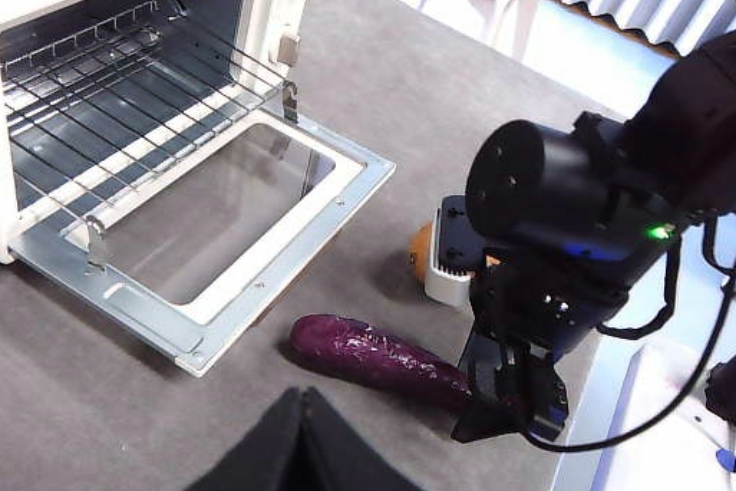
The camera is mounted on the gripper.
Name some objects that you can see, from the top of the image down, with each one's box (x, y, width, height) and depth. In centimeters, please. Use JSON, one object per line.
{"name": "yellow object", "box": [409, 223, 24, 61], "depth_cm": 54.1}
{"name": "purple eggplant", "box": [290, 314, 181, 101], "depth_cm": 45.8}

